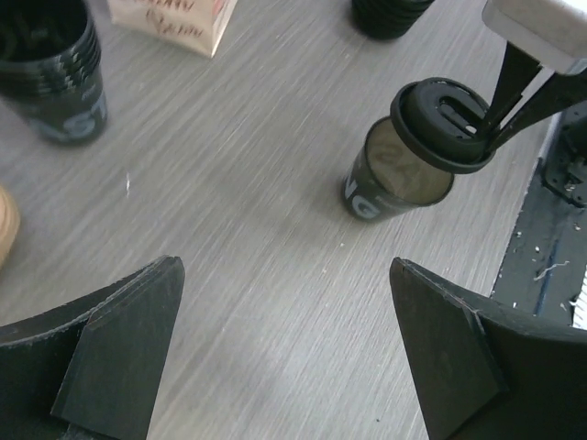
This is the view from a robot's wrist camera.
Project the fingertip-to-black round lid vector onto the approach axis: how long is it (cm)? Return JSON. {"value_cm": 14.5}
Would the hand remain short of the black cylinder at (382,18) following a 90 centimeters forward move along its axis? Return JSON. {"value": false}
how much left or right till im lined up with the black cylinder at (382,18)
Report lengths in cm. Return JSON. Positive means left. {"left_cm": -11.6}
